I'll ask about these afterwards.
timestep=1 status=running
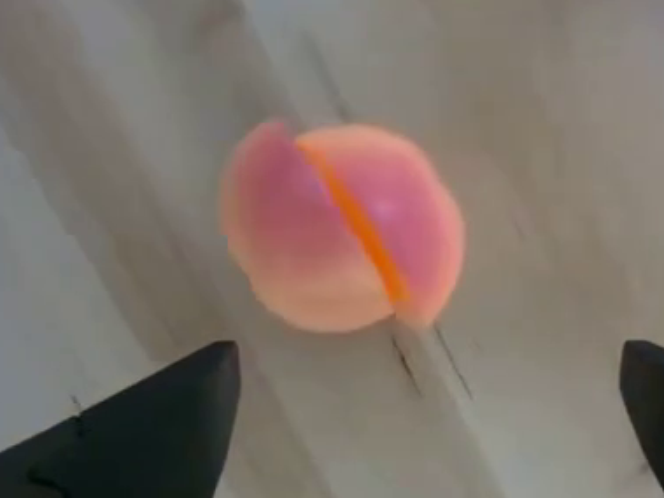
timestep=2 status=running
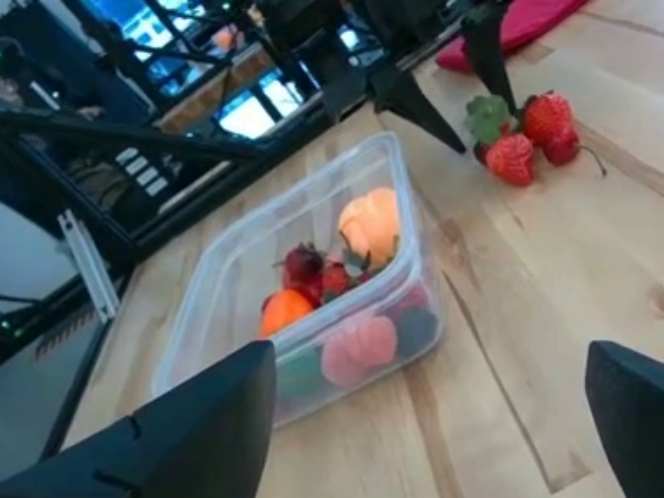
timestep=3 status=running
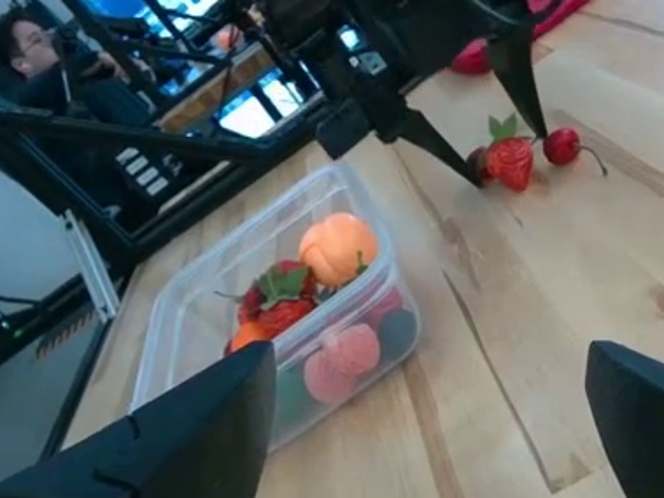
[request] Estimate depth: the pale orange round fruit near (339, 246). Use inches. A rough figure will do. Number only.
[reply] 15
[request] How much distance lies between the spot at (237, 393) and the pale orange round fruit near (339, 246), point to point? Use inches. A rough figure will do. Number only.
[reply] 11
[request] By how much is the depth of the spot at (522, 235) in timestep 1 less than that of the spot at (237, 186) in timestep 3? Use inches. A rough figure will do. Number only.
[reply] 23
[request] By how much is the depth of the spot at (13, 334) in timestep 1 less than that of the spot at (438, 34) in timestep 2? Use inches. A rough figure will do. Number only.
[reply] 10
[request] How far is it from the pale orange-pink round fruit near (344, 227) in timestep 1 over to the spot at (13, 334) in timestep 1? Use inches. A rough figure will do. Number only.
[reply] 4
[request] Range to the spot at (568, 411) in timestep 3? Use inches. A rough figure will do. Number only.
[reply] 9
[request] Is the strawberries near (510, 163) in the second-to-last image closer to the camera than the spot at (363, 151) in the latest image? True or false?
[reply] True.
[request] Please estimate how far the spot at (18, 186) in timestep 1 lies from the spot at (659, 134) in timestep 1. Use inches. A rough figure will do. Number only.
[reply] 7
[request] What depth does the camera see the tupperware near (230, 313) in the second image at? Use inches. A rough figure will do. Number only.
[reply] 17
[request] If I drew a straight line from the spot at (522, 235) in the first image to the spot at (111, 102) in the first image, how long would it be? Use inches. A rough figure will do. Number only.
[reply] 5
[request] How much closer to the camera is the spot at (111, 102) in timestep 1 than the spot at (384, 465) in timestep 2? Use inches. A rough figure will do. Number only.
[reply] 4
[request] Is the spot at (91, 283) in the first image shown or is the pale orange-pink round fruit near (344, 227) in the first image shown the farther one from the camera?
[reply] spot at (91, 283) in the first image shown
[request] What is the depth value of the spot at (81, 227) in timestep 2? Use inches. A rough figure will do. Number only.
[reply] 29
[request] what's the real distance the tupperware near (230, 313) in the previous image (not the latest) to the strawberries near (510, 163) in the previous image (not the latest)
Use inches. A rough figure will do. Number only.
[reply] 9
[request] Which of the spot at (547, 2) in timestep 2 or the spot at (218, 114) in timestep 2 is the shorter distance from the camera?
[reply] spot at (547, 2) in timestep 2
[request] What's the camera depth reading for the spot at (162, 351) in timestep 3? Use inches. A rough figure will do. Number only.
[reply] 15
